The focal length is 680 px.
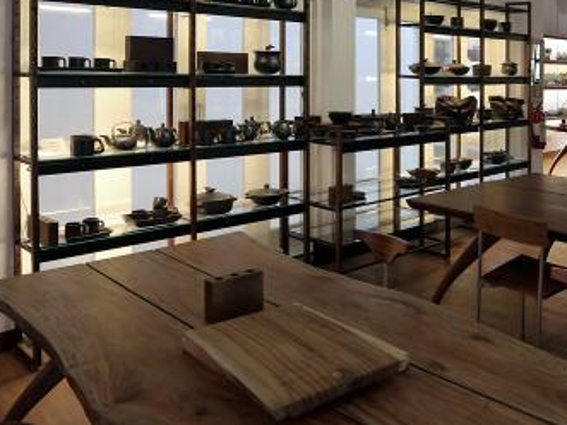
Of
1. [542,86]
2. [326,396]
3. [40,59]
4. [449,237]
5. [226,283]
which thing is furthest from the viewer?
[542,86]

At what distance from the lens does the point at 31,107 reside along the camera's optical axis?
357cm

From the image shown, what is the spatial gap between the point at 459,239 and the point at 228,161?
2315 mm

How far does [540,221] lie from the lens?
3.18m

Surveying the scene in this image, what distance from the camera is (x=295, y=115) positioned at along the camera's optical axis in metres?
4.97

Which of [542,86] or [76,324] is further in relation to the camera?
[542,86]

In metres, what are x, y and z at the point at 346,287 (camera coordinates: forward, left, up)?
(2.16, -0.21, -0.23)

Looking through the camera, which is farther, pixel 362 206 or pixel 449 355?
pixel 362 206

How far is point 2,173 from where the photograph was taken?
3.92 metres

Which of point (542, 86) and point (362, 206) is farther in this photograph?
point (542, 86)

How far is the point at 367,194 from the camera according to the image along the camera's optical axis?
17.0 feet

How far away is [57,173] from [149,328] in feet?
7.23

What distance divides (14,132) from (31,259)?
2.22ft

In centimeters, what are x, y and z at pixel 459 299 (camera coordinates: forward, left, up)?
(451, -119, -58)

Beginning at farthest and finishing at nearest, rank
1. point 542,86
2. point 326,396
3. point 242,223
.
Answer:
point 542,86 → point 242,223 → point 326,396

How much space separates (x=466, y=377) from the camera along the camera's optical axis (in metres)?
1.51

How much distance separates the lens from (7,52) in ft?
12.5

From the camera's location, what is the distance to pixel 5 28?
12.4 feet

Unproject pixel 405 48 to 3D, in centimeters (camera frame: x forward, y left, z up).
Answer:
(575, -106, 143)

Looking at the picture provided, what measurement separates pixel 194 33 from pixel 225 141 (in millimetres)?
718

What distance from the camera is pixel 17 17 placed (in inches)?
149

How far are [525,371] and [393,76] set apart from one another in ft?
14.7

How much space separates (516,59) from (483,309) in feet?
10.9
